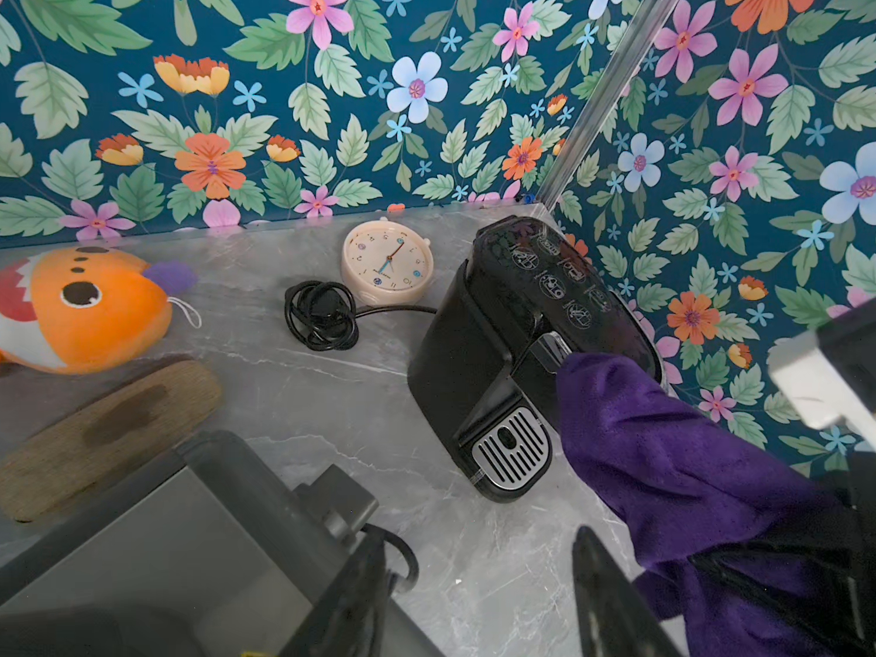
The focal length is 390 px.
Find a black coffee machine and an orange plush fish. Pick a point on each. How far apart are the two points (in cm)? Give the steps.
Black coffee machine: at (509, 312), depth ≈ 32.1 cm
Orange plush fish: at (65, 312), depth ≈ 31.4 cm
Offset in the image plane ≈ 35.6 cm
Depth offset = 32.1 - 31.4 = 0.7 cm
Straight-line distance = √(offset in the image plane² + depth offset²) = √(35.6² + 0.7²) = 35.6 cm
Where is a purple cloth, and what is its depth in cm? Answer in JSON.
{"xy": [674, 457], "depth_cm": 20.3}
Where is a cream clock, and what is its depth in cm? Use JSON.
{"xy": [388, 262], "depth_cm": 54.6}
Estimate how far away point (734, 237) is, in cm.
59.6
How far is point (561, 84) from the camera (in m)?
0.65
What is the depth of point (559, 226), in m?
0.86
